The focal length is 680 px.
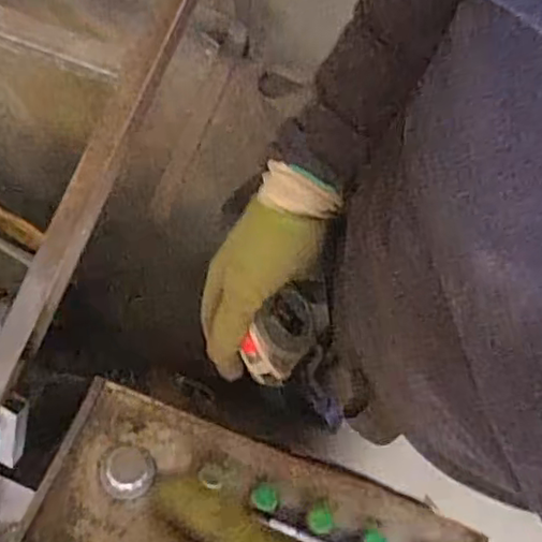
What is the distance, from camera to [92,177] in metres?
0.83

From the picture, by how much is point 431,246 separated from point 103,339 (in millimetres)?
1111

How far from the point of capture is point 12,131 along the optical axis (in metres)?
1.54

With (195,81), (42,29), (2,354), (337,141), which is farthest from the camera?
(195,81)

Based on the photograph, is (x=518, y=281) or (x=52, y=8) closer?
(x=518, y=281)

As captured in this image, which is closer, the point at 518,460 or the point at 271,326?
the point at 518,460

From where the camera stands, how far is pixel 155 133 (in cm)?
138.0

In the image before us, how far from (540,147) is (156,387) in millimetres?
882

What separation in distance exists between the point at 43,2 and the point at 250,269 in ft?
4.26

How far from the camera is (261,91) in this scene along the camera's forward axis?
1463 millimetres

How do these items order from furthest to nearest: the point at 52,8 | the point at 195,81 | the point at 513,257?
the point at 52,8 → the point at 195,81 → the point at 513,257

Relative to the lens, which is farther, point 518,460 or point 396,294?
point 396,294

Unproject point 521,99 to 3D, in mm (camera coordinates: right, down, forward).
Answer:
(92, -63, 254)

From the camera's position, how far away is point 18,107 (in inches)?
60.89

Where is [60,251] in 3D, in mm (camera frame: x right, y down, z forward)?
(-257, -24, 817)

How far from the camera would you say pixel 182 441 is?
0.76m

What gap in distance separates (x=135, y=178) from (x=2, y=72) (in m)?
0.46

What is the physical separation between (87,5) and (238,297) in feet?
4.17

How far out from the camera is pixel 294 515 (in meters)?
0.73

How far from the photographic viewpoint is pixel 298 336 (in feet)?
1.83

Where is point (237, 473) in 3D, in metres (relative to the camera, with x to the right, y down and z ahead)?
(-0.037, 0.222, 0.749)

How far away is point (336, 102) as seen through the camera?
0.48 metres

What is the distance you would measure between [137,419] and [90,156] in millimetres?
324
